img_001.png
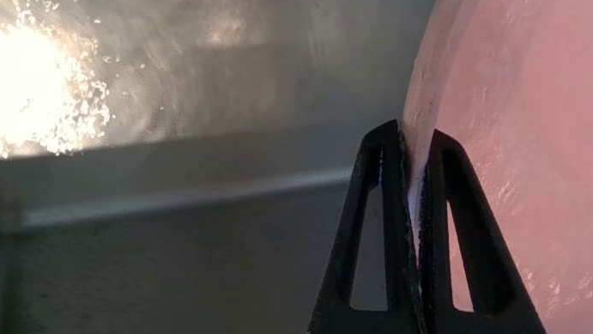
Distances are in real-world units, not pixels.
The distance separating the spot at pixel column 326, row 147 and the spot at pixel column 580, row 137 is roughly 11.4 in.
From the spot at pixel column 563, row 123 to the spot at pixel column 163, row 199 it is 12.1 in.
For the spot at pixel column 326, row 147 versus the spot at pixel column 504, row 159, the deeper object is the spot at pixel column 326, row 147.
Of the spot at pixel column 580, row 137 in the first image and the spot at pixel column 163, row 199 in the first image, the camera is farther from the spot at pixel column 163, row 199 in the first image.
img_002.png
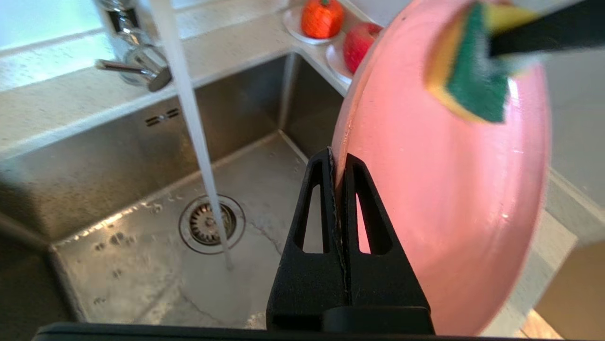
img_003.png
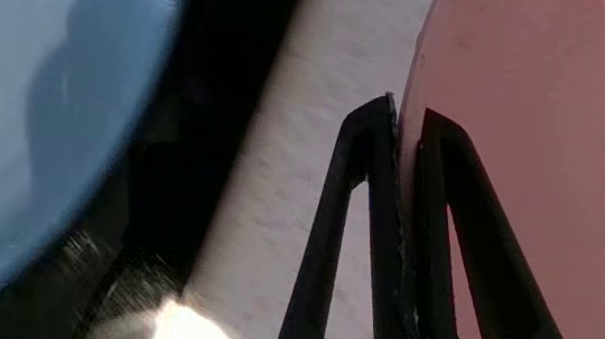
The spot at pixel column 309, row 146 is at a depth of 6.7 in.
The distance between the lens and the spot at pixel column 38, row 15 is 6.0 in.
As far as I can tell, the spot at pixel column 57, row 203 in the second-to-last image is 17.5 in from the camera.
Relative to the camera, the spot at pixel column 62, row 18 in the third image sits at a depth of 6.0 in.
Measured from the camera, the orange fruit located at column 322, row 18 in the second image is 20.9 in away.
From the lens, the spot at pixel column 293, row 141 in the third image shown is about 6.7 in away.
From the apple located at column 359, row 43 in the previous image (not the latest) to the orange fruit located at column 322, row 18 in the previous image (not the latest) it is 3.5 in.
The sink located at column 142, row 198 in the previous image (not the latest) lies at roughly 22.0 in from the camera.
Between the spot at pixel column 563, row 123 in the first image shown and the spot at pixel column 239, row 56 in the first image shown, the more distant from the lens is the spot at pixel column 239, row 56 in the first image shown.
